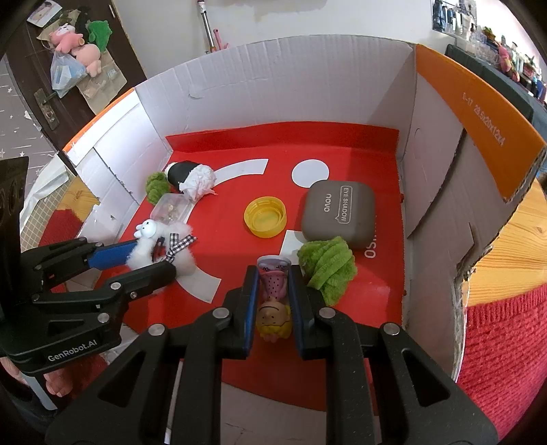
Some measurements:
the upturned yellow screw cap at 265,219 camera depth - 15.4 cm
the upturned yellow screw cap at 265,219 width - 3.1 cm
real distance the upturned yellow screw cap at 265,219 to the matte grey rounded-square eye-shadow case at 338,214 - 5.4 cm
